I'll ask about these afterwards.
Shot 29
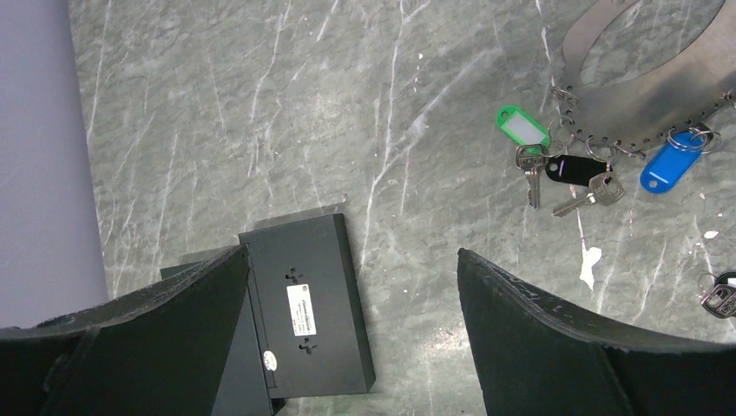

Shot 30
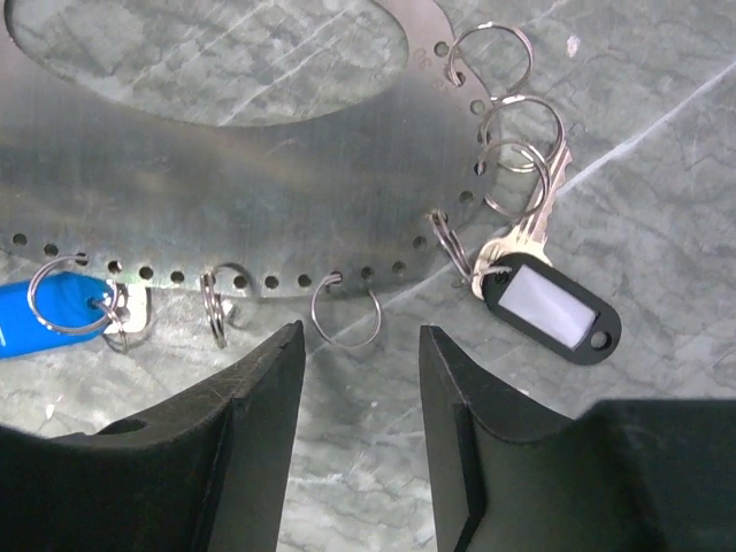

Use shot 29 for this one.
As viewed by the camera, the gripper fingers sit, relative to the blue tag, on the left.
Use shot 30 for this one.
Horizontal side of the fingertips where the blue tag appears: left
